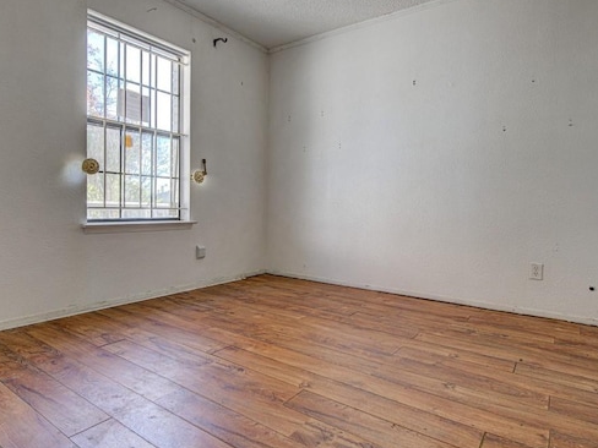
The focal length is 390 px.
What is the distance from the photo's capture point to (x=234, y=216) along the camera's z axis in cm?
397

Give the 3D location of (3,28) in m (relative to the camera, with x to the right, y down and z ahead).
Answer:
(-1.78, -1.18, 2.16)

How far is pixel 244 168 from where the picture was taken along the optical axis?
407cm

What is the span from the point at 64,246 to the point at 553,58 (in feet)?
12.3

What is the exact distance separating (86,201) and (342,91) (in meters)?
2.58

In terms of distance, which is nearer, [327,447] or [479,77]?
[327,447]

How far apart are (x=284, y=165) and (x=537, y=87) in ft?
7.61

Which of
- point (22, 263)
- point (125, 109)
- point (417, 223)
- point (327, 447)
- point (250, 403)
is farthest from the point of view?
point (417, 223)

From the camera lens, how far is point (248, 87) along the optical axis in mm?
4084

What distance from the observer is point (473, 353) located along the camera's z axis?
225cm

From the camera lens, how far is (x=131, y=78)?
299 cm

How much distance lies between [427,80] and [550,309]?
2.06 m

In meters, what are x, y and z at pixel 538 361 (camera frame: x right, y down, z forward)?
(1.25, 0.73, 2.17)

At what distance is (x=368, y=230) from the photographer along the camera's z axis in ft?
12.4

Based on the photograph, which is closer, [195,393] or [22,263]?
[195,393]

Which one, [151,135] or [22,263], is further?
[151,135]

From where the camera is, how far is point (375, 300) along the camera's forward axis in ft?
11.1

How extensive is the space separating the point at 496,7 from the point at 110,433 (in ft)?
12.3

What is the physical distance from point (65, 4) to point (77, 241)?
5.31 ft

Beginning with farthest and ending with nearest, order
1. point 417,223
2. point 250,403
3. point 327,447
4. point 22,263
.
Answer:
point 417,223, point 22,263, point 250,403, point 327,447

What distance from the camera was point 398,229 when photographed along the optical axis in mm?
3619

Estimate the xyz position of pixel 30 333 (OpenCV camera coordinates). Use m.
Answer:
(-1.62, 0.66, 2.19)

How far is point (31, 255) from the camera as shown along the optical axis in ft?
7.67
